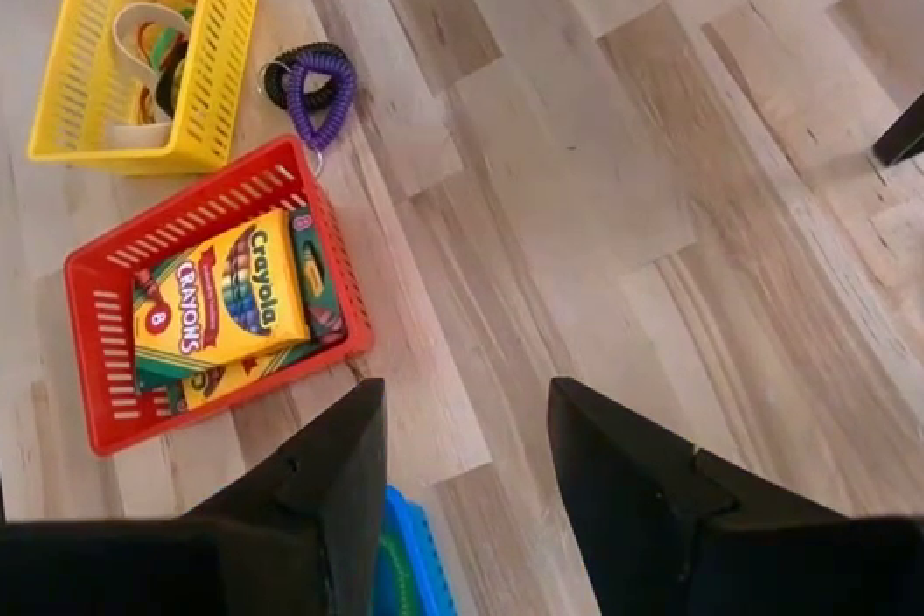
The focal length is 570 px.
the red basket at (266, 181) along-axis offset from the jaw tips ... 7.8 inches
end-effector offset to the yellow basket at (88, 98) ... 9.0 inches to the left, 2.1 inches up and 11.4 inches forward
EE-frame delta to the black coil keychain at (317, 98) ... 3.0 inches to the left, 2.0 inches up and 10.2 inches forward
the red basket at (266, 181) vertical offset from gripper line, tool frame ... 0.5 inches up
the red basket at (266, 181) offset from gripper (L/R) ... 3.7 inches to the left
